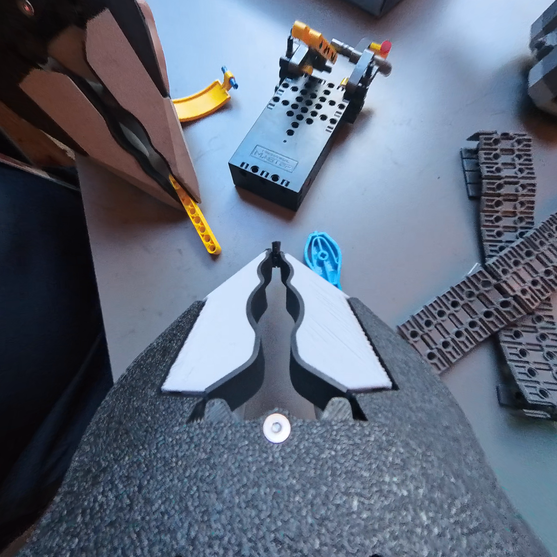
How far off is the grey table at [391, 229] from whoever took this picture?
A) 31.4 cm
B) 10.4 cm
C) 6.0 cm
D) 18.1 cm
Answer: D
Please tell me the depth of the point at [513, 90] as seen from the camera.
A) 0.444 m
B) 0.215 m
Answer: B
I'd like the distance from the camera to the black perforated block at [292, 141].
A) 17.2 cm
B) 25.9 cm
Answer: A
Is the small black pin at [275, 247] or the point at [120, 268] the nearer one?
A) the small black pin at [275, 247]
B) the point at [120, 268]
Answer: A
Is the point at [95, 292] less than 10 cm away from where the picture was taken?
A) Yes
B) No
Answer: B
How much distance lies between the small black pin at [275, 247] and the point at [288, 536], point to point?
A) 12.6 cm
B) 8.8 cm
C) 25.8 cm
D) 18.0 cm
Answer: A
